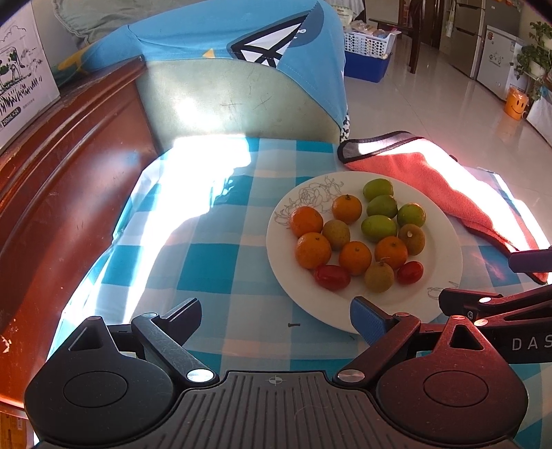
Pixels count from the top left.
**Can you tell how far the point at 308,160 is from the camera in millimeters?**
351 millimetres

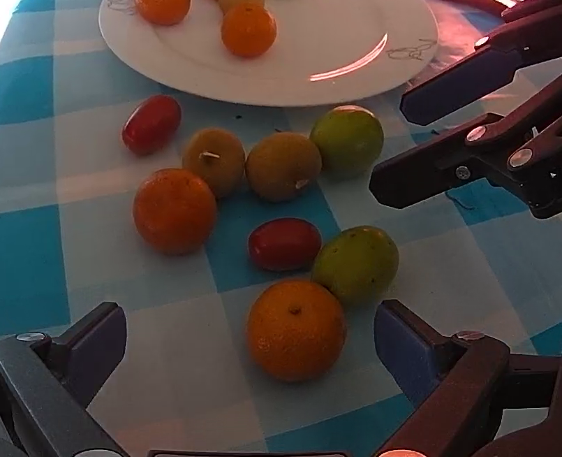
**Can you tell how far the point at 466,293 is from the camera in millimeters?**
202 millimetres

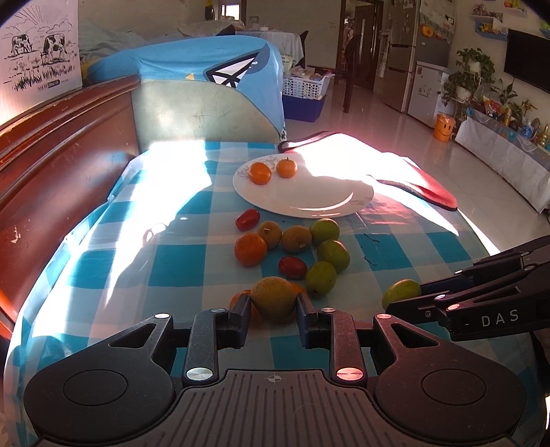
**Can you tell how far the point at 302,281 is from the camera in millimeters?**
236 millimetres

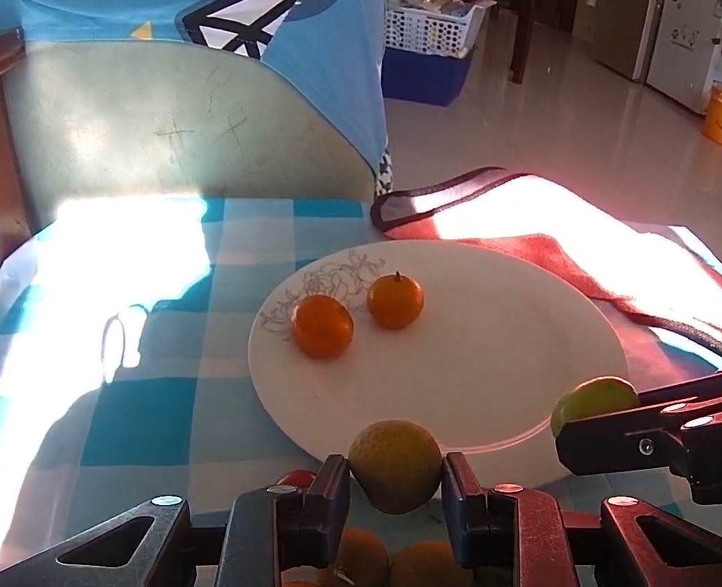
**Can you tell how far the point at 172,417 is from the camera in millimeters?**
244 millimetres

